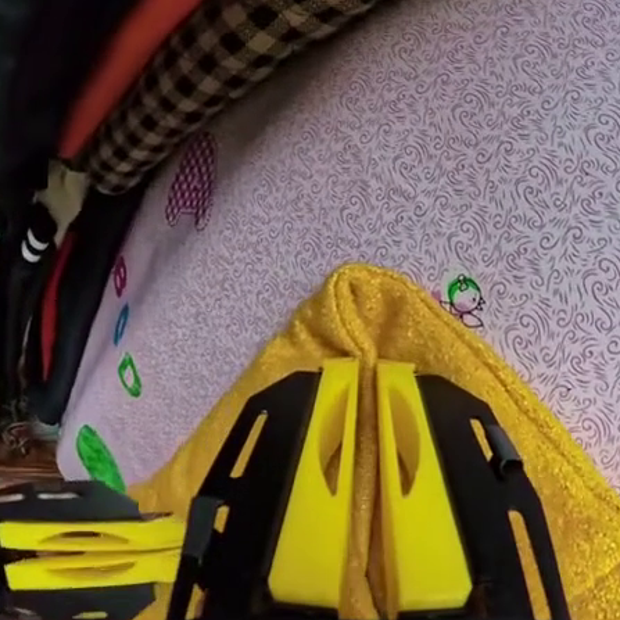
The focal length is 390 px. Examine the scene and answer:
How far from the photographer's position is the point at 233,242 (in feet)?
0.887

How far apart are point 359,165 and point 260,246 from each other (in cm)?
8.5

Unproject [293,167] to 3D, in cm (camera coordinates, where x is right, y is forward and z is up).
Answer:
(-1.2, 23.7, 8.9)

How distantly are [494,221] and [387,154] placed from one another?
69 millimetres

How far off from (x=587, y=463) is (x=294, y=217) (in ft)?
0.656

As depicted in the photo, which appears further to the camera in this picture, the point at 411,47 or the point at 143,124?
the point at 143,124

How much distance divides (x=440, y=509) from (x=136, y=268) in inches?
15.15

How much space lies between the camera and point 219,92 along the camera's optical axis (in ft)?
0.803

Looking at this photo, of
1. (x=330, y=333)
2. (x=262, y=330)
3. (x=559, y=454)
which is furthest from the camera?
(x=262, y=330)

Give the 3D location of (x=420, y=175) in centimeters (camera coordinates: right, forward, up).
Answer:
(5.3, 18.1, 6.7)

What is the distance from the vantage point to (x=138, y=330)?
368mm

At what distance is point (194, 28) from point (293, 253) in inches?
6.24

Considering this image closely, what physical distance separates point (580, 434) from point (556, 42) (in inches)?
7.08

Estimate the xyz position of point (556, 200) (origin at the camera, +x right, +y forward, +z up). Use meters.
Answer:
(0.101, 0.138, 0.048)

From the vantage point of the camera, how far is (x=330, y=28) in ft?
0.653

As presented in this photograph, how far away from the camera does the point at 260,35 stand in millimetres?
197

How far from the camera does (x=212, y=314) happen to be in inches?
11.19

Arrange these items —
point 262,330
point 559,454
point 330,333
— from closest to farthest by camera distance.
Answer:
point 559,454
point 330,333
point 262,330

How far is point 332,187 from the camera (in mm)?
216

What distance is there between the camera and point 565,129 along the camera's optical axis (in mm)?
135

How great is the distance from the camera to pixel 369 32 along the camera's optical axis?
0.204m

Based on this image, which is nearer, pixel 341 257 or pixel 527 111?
pixel 527 111

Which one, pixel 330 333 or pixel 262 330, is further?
pixel 262 330
